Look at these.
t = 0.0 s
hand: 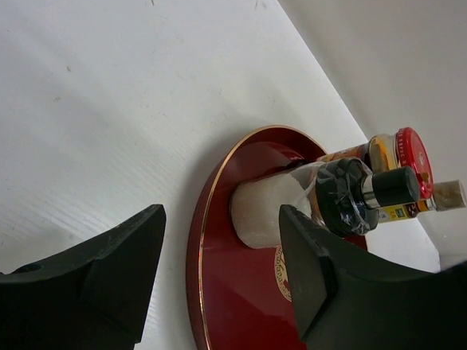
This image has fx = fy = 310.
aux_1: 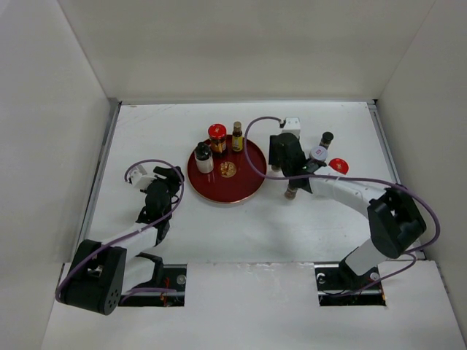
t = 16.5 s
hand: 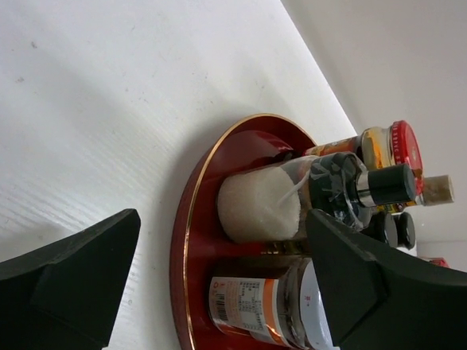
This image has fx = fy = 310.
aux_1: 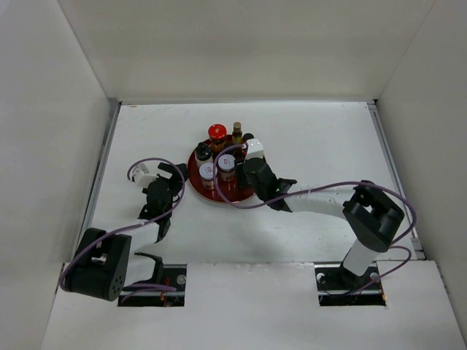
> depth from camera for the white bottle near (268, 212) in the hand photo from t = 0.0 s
24.8cm
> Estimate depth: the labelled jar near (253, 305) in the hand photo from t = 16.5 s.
20.3cm
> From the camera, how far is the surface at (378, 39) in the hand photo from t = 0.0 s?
48.5cm
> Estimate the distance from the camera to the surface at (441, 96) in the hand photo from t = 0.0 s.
51.9cm
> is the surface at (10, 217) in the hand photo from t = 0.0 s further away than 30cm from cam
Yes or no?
No
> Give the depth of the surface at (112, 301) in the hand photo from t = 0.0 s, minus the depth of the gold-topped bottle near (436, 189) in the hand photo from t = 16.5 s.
-21.0cm
